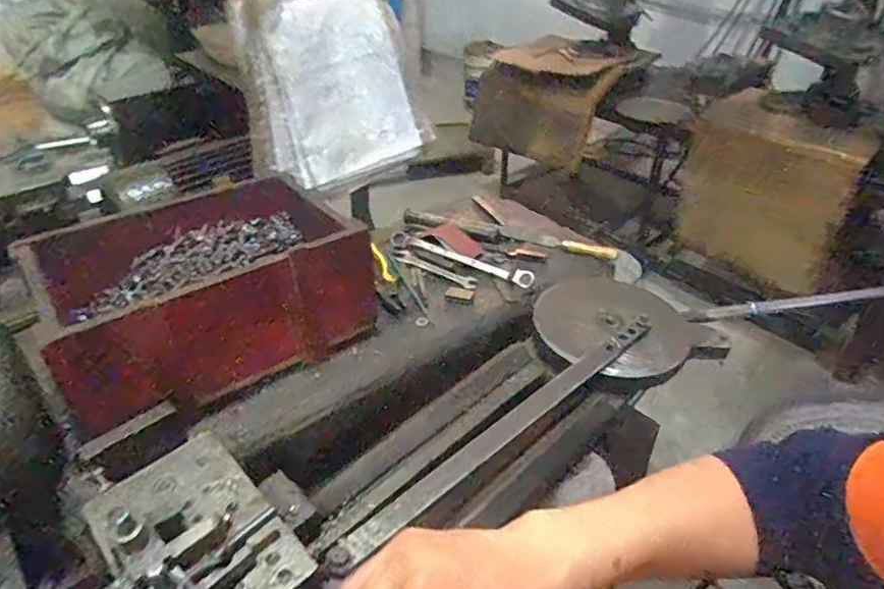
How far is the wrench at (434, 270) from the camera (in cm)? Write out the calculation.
Edges: (392, 253), (477, 283)
Physical span parallel to the image plane ≈ 14.2 cm
Span in the image = √((477 - 392)² + (283 - 253)²) = 90 px
Focal length ≈ 570 px
Distance from the camera = focal length · physical span / span in the image = 570 · 14.2 / 90 = 89.9 cm
